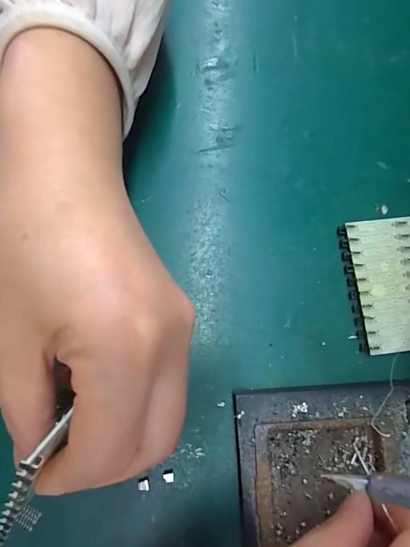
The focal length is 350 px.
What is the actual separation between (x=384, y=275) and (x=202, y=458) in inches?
5.90

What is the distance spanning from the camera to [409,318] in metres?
0.201

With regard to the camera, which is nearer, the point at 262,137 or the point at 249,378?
the point at 249,378

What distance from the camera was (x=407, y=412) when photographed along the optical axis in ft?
0.585

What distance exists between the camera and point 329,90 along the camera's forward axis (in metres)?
0.247

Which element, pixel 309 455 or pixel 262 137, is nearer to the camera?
pixel 309 455

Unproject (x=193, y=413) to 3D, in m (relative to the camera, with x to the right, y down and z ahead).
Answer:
(-0.006, 0.078, 0.185)

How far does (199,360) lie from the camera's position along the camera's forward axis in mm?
193

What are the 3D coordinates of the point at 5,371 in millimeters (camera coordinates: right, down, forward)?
(-66, 33, 111)

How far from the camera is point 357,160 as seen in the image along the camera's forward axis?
23.4 centimetres

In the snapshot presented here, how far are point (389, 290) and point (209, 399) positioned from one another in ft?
0.407

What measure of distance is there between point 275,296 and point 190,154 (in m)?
0.104

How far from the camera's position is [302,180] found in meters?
0.227

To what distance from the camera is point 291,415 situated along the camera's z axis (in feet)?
0.576

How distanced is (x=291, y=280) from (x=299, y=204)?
0.162 ft

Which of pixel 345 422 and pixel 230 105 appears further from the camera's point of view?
pixel 230 105

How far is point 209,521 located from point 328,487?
67mm

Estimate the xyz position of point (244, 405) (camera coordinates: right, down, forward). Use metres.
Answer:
(0.021, 0.071, 0.176)

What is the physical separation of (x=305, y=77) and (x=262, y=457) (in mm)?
242

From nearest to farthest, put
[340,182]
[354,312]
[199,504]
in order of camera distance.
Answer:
1. [199,504]
2. [354,312]
3. [340,182]

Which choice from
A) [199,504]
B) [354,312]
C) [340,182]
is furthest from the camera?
[340,182]

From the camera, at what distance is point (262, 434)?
6.72 inches

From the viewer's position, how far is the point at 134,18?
0.552 ft
